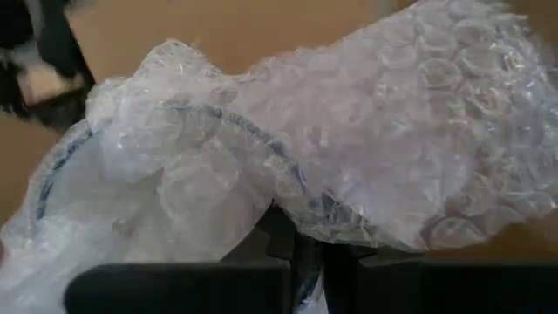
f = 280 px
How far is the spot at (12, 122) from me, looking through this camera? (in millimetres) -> Approximately 349 millimetres
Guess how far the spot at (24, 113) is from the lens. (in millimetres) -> Approximately 358 millimetres
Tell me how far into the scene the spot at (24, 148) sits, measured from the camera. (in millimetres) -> Approximately 349 millimetres
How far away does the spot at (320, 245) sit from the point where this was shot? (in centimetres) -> Approximately 7.8 centimetres
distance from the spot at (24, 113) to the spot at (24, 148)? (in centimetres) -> Approximately 4.7 centimetres
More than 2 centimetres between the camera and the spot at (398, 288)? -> Yes
